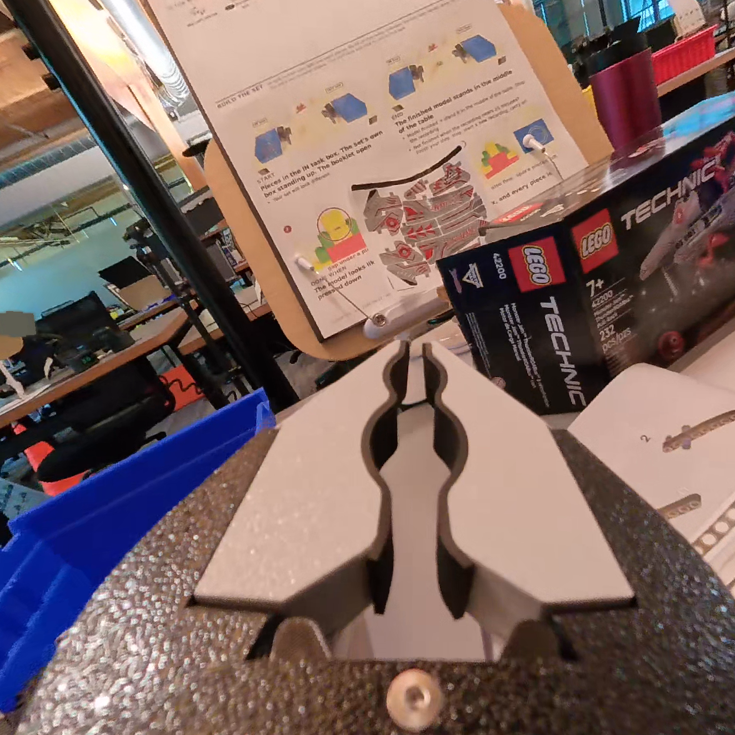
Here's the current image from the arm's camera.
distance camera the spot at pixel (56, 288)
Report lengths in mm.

It's about 5516 mm away.

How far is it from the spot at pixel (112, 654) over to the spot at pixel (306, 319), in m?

Approximately 0.35 m.

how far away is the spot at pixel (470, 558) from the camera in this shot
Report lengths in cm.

The camera is 7 cm from the spot at pixel (470, 558).

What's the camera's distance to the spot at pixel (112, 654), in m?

Around 0.06 m.

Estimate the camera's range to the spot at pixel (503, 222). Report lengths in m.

I'd say 0.31 m.

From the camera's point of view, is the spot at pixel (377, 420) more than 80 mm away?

yes

